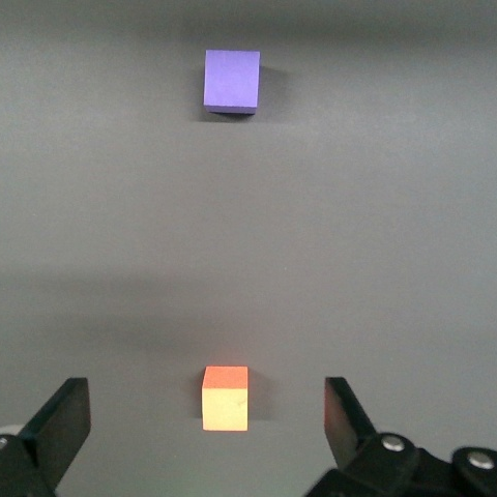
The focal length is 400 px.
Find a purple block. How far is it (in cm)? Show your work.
Location: (230, 69)
Edges: (230, 112), (233, 51)
Size in pixels = √((233 - 230)² + (112 - 51)²) = 61 px
Physical size ≈ 6.5 cm
Depth = focal length × physical size / size in pixels = 400 × 6.5 / 61 = 42.6 cm
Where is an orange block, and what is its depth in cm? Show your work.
Location: (226, 382)
Edges: (225, 367), (225, 430)
Size in pixels = 430 - 367 = 63 px
Physical size ≈ 8.2 cm
Depth = focal length × physical size / size in pixels = 400 × 8.2 / 63 = 52.1 cm
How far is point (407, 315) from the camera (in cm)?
54.8
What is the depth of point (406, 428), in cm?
58.1
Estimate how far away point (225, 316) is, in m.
0.562
